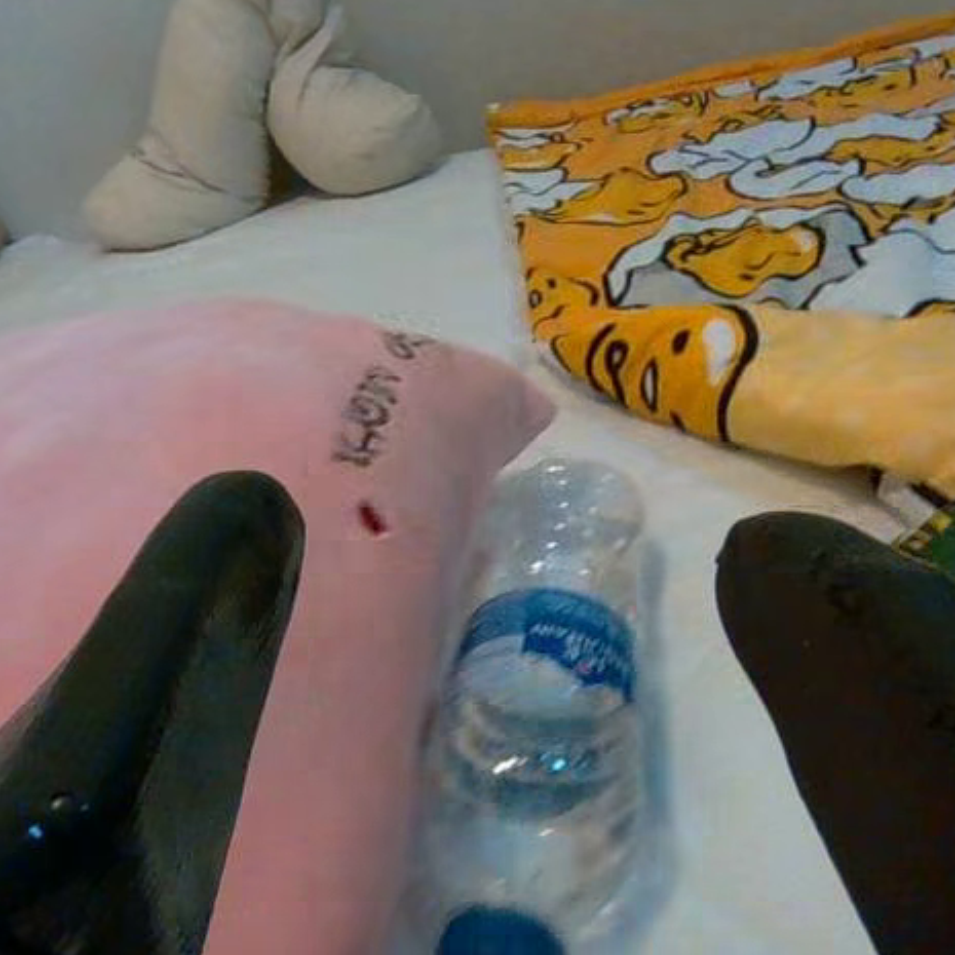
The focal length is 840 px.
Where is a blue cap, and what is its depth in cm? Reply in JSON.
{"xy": [483, 937], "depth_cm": 19.1}
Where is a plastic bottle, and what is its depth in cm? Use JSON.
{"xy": [532, 808], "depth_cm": 21.8}
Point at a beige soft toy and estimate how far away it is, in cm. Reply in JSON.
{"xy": [255, 54], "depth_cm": 100.2}
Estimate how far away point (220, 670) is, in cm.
7.6
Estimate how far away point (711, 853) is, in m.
0.242
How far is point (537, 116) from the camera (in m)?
1.088
